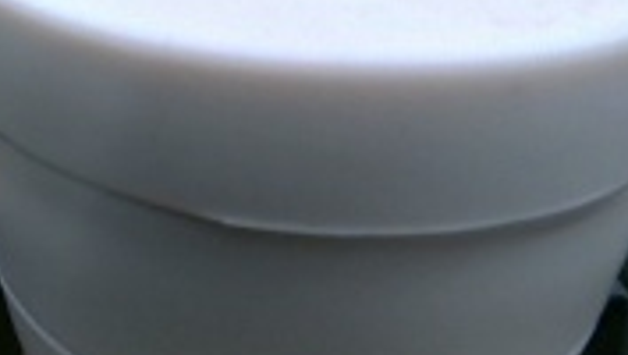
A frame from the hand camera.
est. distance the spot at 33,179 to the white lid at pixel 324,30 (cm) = 2.4
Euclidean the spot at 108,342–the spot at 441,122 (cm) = 3.1
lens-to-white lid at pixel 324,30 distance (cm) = 4.8
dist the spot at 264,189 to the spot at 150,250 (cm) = 1.0
